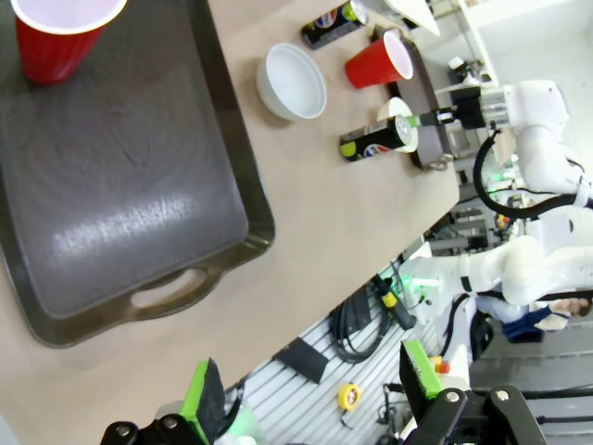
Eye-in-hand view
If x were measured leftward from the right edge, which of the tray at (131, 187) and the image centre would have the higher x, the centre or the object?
the object
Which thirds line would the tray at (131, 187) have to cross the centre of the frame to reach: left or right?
right
